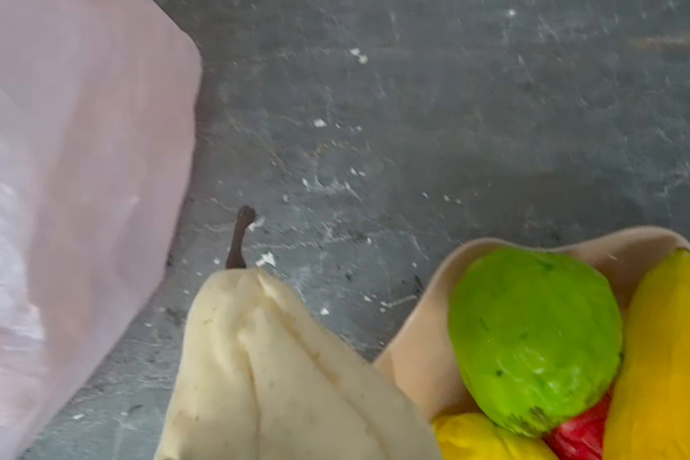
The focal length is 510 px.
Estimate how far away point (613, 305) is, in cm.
21.3
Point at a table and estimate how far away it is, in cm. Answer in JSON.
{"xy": [640, 60], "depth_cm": 34.0}
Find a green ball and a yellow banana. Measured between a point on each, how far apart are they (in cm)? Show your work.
Green ball: pixel (532, 341), depth ≈ 20.1 cm
Yellow banana: pixel (655, 449), depth ≈ 19.4 cm
Offset across the image ≈ 5.8 cm
Depth offset = 20.1 - 19.4 = 0.7 cm
Total distance = sqrt(offset across the image^2 + depth offset^2) = sqrt(5.8^2 + 0.7^2) = 5.8 cm
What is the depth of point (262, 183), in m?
0.323
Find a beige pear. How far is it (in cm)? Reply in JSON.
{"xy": [297, 412], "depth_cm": 8.8}
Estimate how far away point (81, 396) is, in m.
0.295
